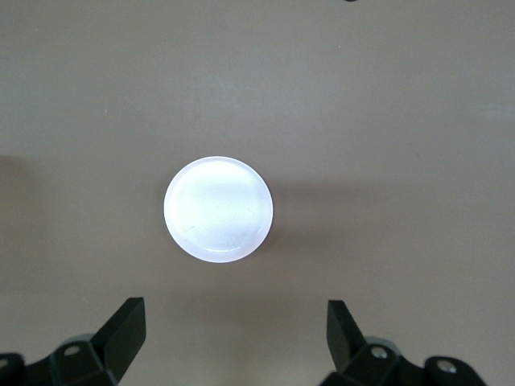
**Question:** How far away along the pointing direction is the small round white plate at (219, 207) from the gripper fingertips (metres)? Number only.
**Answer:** 0.384

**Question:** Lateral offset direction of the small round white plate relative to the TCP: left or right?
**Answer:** left

